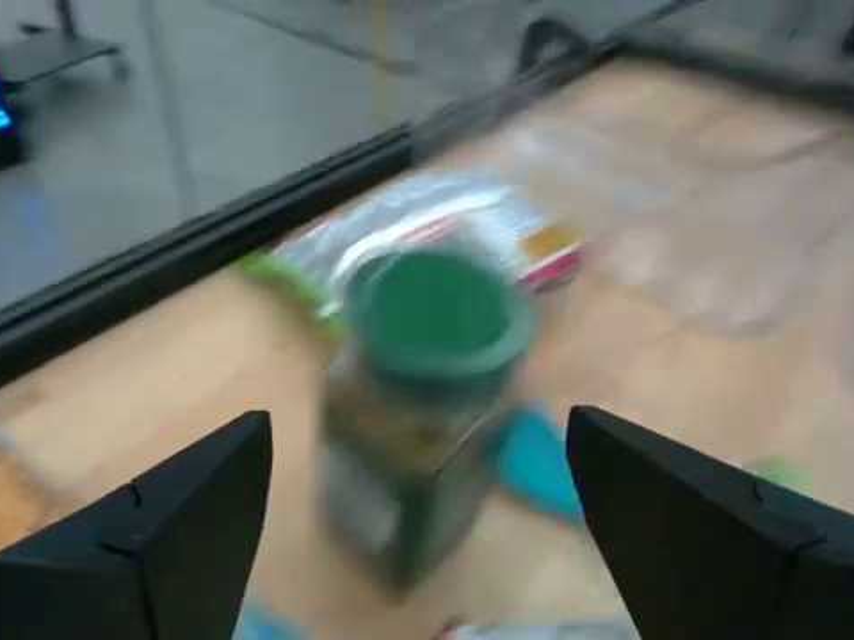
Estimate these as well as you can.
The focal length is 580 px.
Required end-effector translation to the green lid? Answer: right by 0.7 centimetres, up by 1.3 centimetres, forward by 2.6 centimetres
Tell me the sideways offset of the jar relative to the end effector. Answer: right by 0.2 centimetres
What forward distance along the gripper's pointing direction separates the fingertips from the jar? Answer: 1.6 centimetres
